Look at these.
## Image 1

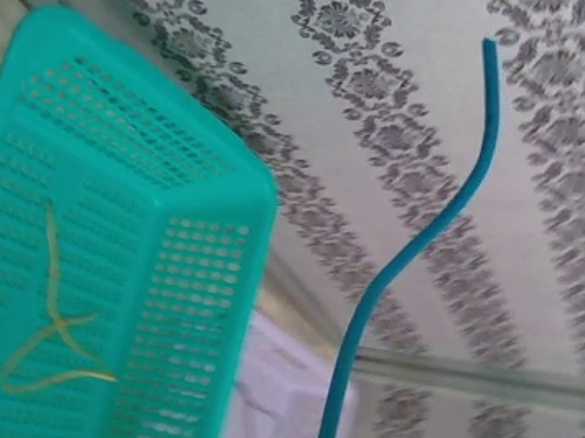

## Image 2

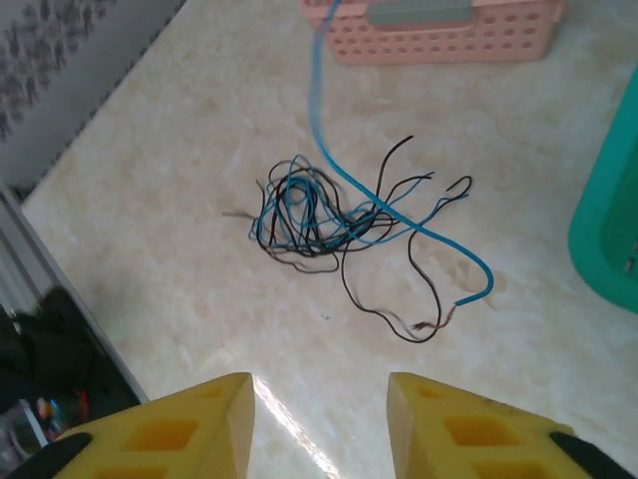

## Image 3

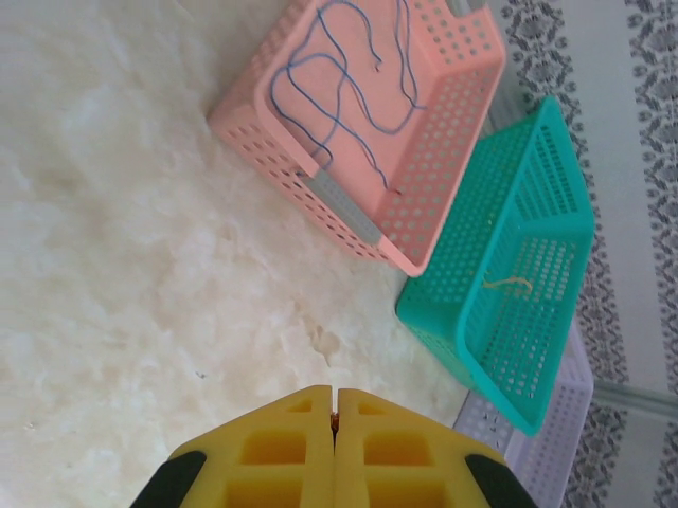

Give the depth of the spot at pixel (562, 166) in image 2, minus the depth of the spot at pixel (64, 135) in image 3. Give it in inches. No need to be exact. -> 2
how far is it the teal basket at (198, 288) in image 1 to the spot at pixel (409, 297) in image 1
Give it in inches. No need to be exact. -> 12
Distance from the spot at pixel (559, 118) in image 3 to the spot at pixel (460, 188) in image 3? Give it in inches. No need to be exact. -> 6
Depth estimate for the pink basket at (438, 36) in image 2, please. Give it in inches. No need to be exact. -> 13
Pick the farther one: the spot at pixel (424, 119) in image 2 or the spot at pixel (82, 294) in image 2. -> spot at pixel (82, 294) in image 2
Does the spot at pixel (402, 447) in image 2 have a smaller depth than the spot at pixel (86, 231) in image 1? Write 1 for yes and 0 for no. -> 1
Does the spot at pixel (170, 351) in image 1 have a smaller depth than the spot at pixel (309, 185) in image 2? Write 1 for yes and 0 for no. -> 0
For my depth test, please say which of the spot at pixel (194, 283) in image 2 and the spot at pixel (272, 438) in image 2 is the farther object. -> spot at pixel (194, 283) in image 2
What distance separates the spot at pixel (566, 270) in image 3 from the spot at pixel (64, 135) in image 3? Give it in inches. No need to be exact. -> 25
